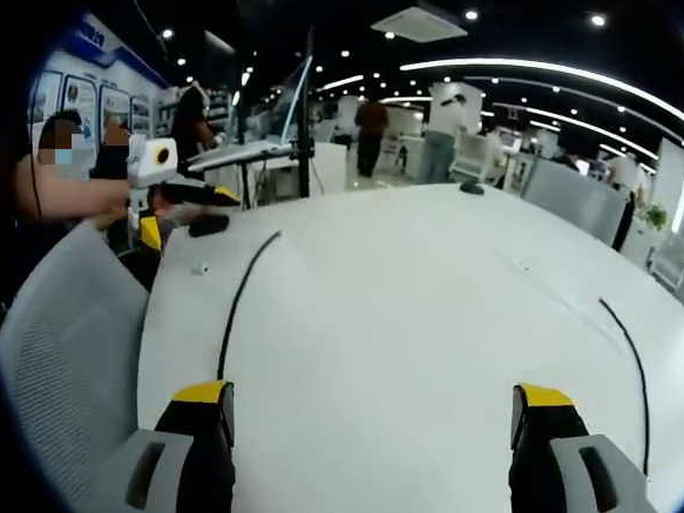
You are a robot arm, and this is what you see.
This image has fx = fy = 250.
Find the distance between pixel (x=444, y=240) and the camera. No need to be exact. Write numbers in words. Four hundred fifty-eight millimetres
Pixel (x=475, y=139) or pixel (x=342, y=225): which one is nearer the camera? Pixel (x=342, y=225)
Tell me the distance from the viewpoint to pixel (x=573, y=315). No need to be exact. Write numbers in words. Two hundred fifty-one millimetres
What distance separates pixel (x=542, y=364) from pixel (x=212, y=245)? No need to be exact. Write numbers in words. Five hundred fifty-four millimetres
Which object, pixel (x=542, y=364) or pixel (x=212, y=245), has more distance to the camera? Pixel (x=212, y=245)
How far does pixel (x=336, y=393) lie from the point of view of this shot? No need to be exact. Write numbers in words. One hundred ninety-six millimetres
